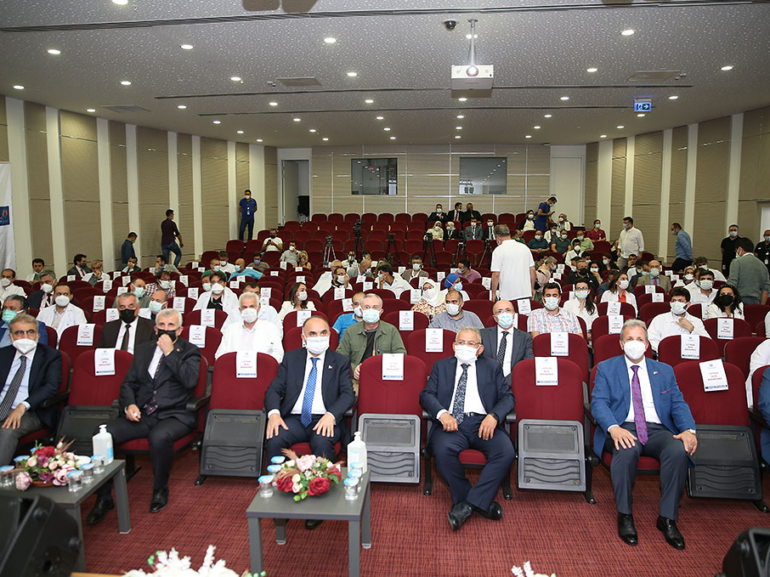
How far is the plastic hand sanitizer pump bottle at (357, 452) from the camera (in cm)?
318.8
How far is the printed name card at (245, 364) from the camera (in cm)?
420.7
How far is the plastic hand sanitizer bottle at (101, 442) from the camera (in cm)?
333.6
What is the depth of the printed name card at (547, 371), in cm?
393.6
